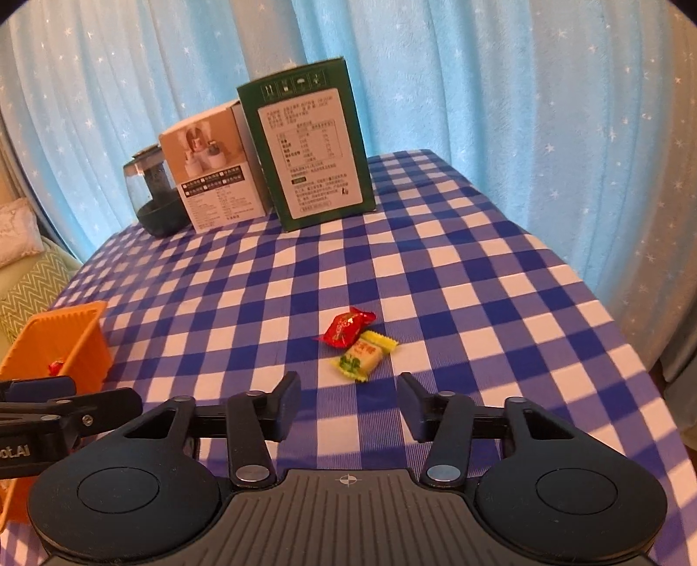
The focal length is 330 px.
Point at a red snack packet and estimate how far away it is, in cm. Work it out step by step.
Pixel: (347, 327)
Endpoints: (330, 345), (361, 311)
Span in pixels = √((361 - 330)² + (345 - 311)²) = 46 px
Real span ≈ 3.7 cm
Distance = focal length × real span / span in pixels = 330 × 3.7 / 46 = 26.5 cm
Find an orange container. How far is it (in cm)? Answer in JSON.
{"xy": [69, 335], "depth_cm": 29.3}
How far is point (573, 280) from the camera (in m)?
0.25
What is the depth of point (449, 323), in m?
0.25
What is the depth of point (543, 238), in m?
0.69
